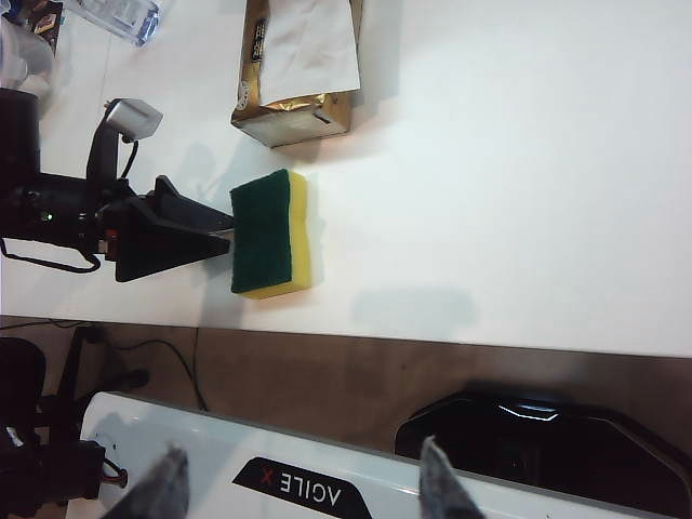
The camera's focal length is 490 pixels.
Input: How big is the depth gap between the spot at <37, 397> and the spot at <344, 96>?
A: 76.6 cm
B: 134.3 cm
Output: B
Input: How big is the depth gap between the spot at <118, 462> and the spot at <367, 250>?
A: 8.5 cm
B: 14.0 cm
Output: B
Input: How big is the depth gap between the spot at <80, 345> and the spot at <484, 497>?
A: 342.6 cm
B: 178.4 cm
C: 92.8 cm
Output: B
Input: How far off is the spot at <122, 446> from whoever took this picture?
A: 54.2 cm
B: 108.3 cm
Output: A
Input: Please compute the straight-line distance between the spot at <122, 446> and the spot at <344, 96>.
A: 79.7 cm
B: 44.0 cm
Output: B
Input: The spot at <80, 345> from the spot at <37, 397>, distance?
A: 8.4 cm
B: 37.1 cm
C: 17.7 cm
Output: B
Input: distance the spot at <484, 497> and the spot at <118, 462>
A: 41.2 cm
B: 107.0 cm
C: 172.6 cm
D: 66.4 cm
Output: A
